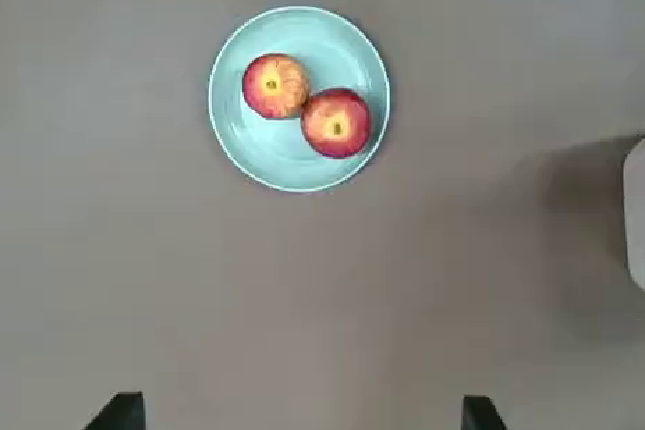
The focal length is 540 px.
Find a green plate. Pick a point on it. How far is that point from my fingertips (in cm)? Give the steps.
Where the fingertips would meet: at (306, 404), depth ≈ 15.6 cm
Green plate: at (272, 150), depth ≈ 61.8 cm
Forward = object depth − fingertip depth = 61.8 − 15.6 = 46.2 cm
Right of the fingertips ≈ -6.4 cm
Down from the fingertips ≈ -14.0 cm
Distance = √(forward² + right² + down²) = √(46.2² + (-6.4)² + (-14.0)²) = 48.7 cm
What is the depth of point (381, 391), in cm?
69.6
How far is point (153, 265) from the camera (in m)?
0.66
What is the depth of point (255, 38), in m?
0.59
